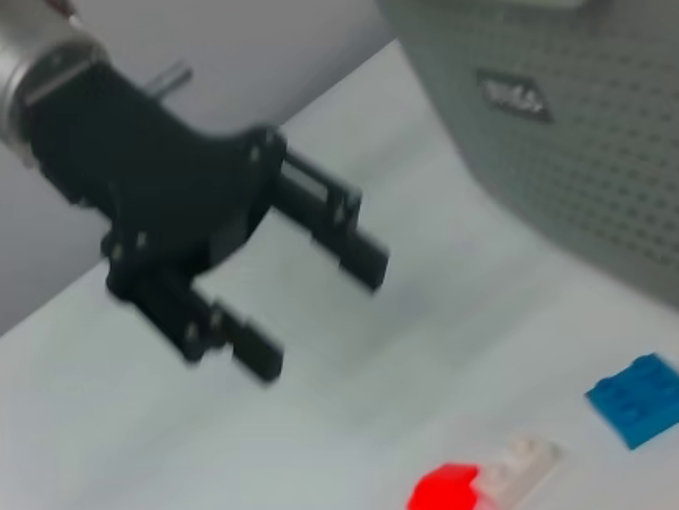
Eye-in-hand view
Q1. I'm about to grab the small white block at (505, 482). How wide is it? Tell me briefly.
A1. The real-world width of the small white block at (505, 482) is close to 1.8 centimeters.

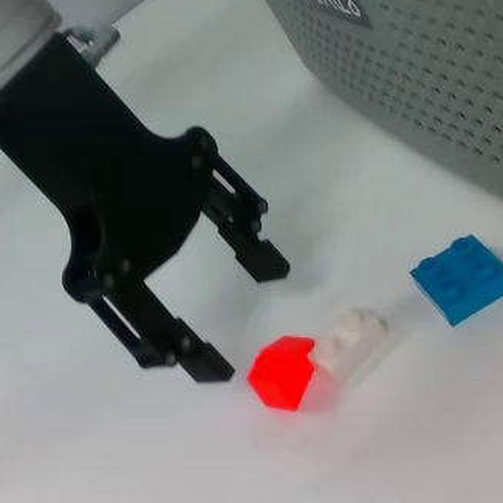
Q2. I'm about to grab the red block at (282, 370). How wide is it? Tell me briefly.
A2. The real-world width of the red block at (282, 370) is close to 2.3 centimeters.

